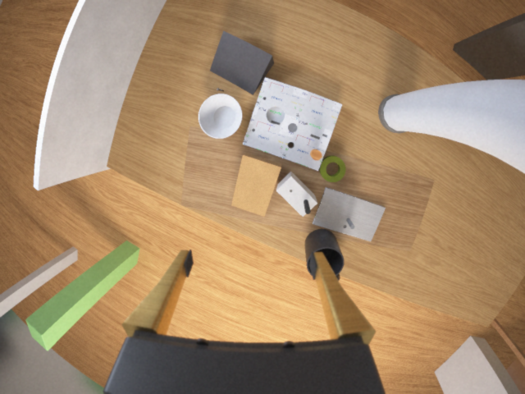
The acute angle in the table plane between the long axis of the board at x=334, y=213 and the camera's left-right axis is 16 degrees.
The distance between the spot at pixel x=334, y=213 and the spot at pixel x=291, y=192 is 13.3cm.
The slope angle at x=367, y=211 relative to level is 0 degrees.
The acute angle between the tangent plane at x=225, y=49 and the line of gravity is 57 degrees.
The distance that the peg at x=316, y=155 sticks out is 3.6cm.
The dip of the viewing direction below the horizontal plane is 74 degrees.
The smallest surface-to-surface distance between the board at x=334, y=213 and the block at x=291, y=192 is 1.8cm.
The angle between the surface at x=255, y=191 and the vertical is 70 degrees.
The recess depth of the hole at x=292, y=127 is 1.3cm.
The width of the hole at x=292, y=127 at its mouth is 2.1cm.
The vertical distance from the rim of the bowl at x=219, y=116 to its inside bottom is 3.9cm.
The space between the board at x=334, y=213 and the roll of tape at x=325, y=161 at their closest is 1.6cm.
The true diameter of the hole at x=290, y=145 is 1.4cm.
